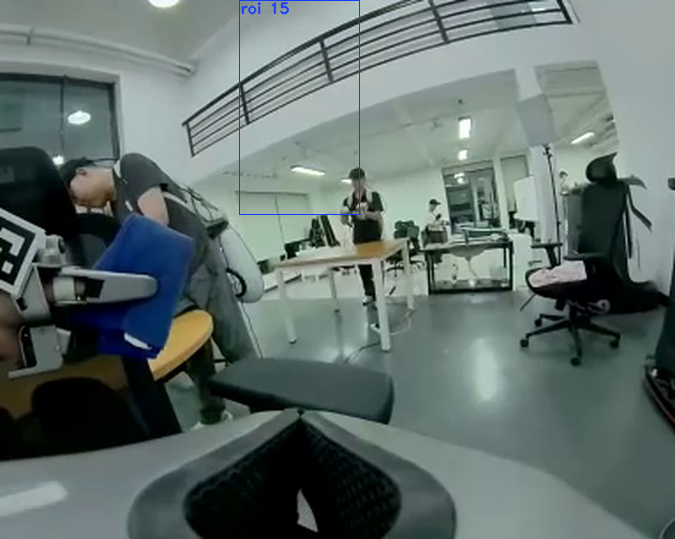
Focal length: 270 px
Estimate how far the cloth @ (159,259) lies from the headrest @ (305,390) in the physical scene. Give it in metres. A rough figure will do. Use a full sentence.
As the crow flies, the headrest @ (305,390) to the cloth @ (159,259) is 0.21 meters.
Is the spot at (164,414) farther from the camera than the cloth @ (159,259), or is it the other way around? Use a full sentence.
Between the spot at (164,414) and the cloth @ (159,259), the one lying at greater depth is the spot at (164,414).
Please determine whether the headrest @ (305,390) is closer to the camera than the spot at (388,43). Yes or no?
yes
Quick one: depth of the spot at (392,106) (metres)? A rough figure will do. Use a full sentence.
The depth of the spot at (392,106) is 3.15 meters.
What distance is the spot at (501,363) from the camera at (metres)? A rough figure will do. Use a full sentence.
The distance from the camera to the spot at (501,363) is 1.54 meters.
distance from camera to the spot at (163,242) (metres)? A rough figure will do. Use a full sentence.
The distance between the camera and the spot at (163,242) comes out to 0.25 meters.
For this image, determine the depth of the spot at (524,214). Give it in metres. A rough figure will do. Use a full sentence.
Looking through the camera, the spot at (524,214) is about 5.22 meters away.
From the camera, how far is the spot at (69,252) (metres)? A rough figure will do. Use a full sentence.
The camera sees the spot at (69,252) at a depth of 0.31 meters.
